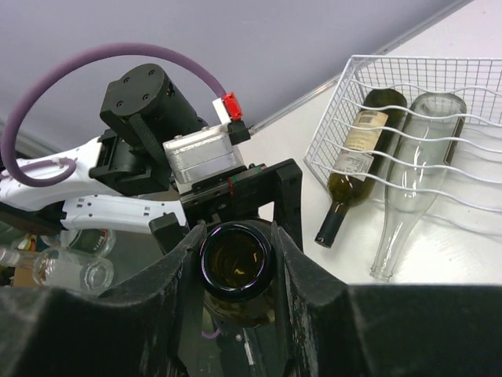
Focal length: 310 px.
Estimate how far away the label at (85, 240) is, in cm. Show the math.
True size ≈ 7.3 cm
Edge pixels: (74, 240), (104, 242)
Apparent size = √((104 - 74)² + (242 - 240)²) = 30 px
Depth = focal length × true size / apparent size = 310 × 7.3 / 30 = 75.4 cm
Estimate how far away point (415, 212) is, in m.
0.459
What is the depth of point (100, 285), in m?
0.778
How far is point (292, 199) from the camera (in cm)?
27.8
